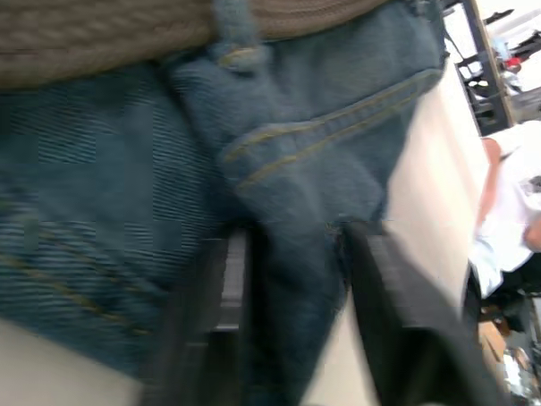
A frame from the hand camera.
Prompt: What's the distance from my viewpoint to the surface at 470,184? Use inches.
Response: approx. 13.1 inches

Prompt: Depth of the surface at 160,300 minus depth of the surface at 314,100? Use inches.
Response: approx. -1.9 inches

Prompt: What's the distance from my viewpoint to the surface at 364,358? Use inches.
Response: approx. 3.0 inches

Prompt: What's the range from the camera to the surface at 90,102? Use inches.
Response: approx. 2.9 inches

